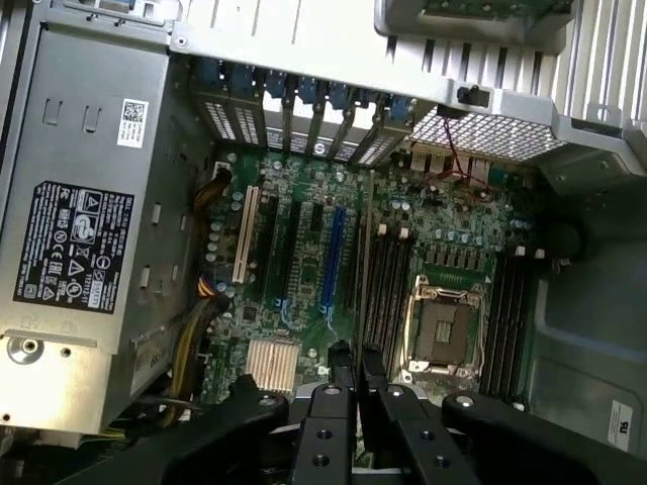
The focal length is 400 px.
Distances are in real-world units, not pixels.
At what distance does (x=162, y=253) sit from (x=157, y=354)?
83 millimetres

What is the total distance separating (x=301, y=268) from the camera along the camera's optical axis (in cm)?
36.9

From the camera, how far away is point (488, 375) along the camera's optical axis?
381mm

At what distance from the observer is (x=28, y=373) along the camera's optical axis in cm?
20.4

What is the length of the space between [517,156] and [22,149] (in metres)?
0.352

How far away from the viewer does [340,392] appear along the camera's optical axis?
11.3 centimetres

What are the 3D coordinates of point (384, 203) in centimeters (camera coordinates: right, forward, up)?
(5.9, 37.8, 4.1)

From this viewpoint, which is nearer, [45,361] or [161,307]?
[45,361]

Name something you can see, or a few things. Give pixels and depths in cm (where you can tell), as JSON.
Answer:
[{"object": "ram", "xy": [365, 263]}, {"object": "square silver processor socket", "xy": [445, 333], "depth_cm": 37.9}]

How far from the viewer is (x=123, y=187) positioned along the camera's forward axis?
211 millimetres

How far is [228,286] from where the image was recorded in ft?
1.173

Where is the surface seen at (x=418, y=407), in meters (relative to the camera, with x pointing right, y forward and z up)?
(0.025, 0.102, -0.041)

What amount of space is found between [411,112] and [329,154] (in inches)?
4.01

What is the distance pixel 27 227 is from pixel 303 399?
18.2 cm

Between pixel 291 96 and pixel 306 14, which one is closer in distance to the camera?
pixel 291 96

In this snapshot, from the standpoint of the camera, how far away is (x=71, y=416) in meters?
0.207

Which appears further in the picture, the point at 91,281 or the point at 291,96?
the point at 291,96

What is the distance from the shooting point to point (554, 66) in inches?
16.43
